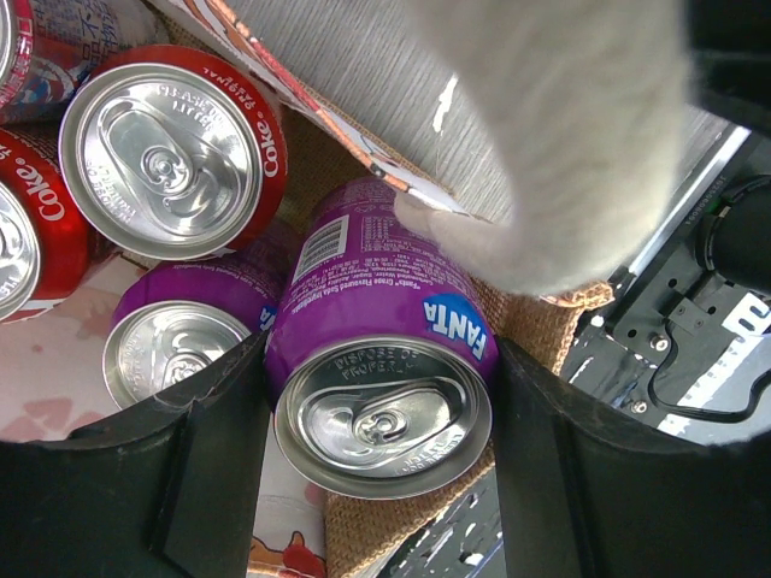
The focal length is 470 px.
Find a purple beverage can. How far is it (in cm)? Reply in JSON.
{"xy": [381, 354], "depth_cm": 10.6}
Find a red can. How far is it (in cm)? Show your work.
Pixel: (52, 247)
Opposite edges: (55, 134), (55, 305)
Apparent span = 305 - 134 = 171 px
Physical span ≈ 5.5 cm
Distance from the camera = focal length × physical span / apparent span = 470 × 5.5 / 171 = 15.1 cm
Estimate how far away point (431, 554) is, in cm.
36.8
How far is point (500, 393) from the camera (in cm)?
12.0
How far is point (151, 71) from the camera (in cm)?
12.3
